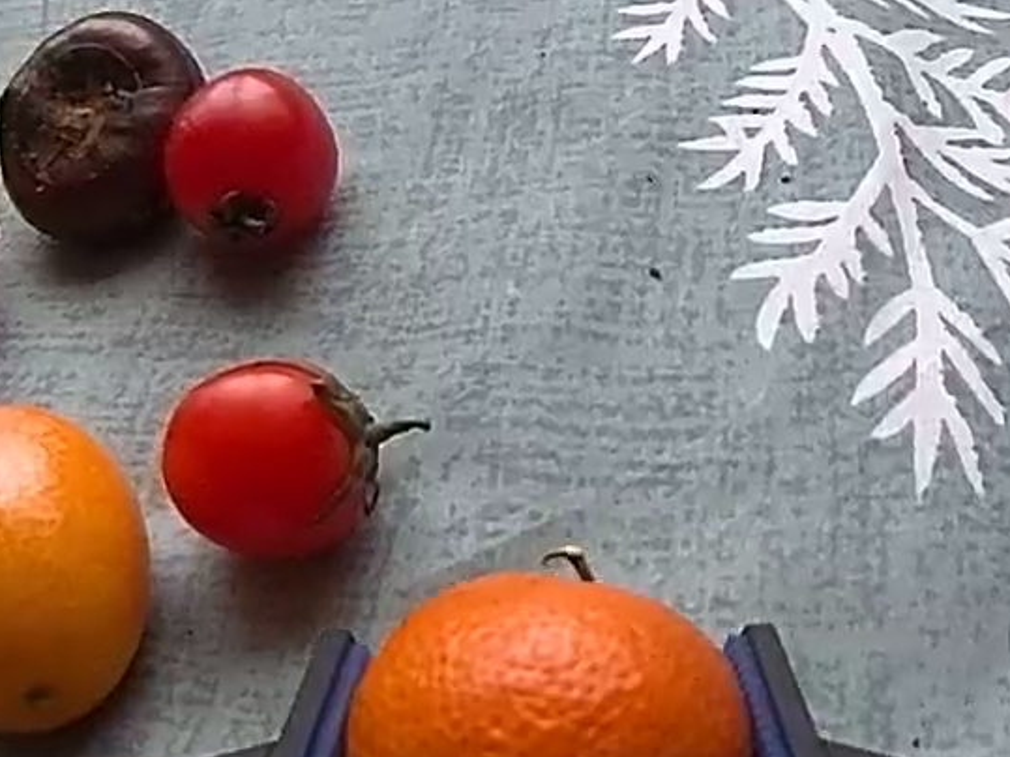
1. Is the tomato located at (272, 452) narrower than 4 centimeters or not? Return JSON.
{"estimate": true}
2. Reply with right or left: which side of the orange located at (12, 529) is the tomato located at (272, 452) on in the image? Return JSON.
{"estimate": "right"}
